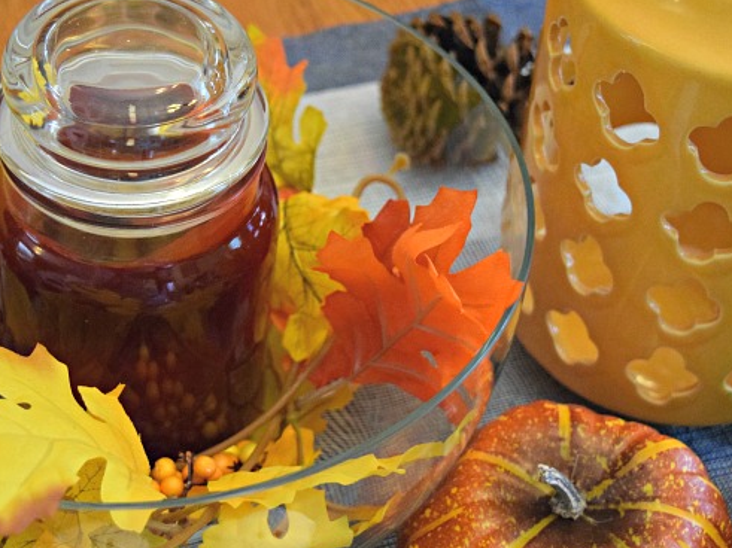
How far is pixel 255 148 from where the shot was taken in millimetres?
461

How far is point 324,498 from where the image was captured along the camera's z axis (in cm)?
43

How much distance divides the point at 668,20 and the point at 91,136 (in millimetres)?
216

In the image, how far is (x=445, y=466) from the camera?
49cm

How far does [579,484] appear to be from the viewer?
0.54 m

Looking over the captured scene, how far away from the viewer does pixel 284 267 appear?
56 centimetres

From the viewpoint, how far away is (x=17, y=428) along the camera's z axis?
0.40 metres

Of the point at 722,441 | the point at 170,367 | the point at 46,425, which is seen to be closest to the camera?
the point at 46,425

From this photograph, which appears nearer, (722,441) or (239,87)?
(239,87)

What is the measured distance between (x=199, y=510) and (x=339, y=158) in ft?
0.96

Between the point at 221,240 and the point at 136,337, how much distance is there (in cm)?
5

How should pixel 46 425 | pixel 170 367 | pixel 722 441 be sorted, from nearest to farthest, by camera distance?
1. pixel 46 425
2. pixel 170 367
3. pixel 722 441

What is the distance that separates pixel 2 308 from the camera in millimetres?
493

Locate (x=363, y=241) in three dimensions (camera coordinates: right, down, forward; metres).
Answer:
(0.00, -0.01, 0.50)

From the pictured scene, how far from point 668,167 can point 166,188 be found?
0.67 ft

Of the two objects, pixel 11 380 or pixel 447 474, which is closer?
pixel 11 380

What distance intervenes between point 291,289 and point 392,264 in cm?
7

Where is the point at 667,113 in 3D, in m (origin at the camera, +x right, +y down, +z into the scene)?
(0.11, -0.06, 0.51)

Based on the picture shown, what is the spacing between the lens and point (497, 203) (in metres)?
0.59

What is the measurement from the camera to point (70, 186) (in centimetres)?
43

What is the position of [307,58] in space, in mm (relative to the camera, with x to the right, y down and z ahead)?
(-32, -117, 721)

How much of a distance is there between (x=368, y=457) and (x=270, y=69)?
222 mm

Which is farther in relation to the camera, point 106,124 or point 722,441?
point 722,441
